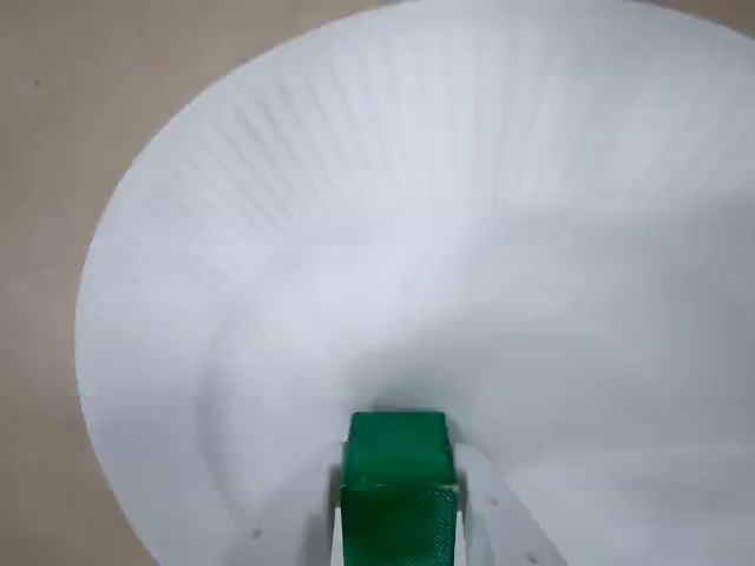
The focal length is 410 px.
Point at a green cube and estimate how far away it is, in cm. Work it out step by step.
Position in the image: (399, 489)
Edges: (341, 488), (458, 488)
Size in pixels = 458 − 341 = 117 px
True size ≈ 1.7 cm
Depth = focal length × true size ÷ size in pixels = 410 × 1.7 ÷ 117 = 6.0 cm
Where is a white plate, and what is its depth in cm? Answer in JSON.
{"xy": [476, 211], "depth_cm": 5.7}
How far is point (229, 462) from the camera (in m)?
0.085
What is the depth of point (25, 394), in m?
0.096
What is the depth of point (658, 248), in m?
0.055
